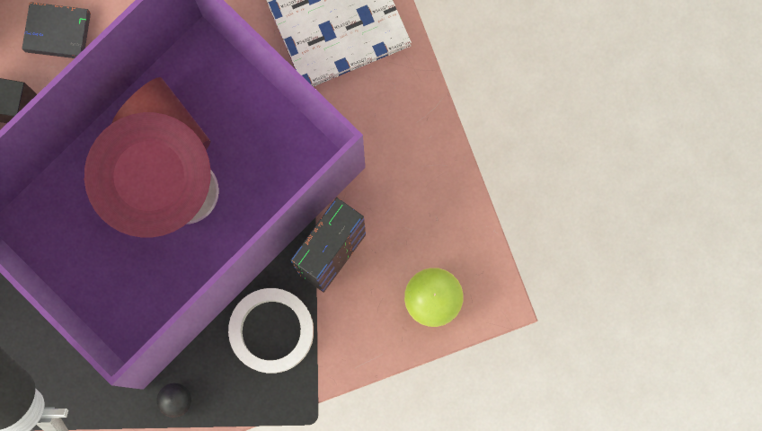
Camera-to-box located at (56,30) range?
1.90 metres

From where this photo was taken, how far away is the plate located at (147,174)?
1.80 metres

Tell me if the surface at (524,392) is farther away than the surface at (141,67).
yes

